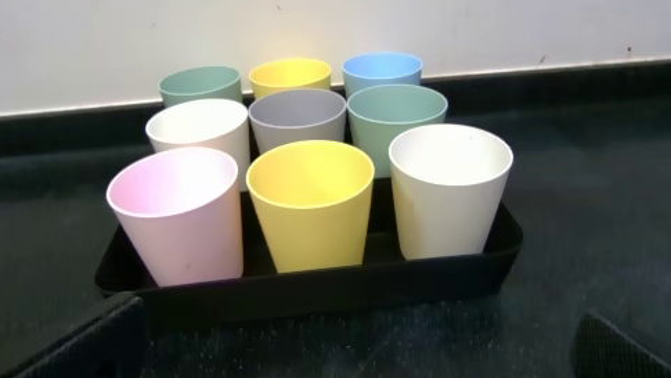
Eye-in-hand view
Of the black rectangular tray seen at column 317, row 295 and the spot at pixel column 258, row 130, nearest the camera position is the black rectangular tray seen at column 317, row 295.
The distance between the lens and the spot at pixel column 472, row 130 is 28 cm.
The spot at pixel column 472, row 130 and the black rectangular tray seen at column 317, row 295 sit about 14 cm from each other.
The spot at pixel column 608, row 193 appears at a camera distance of 38 cm.
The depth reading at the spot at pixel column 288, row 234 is 24 cm.
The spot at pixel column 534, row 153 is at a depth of 43 cm.
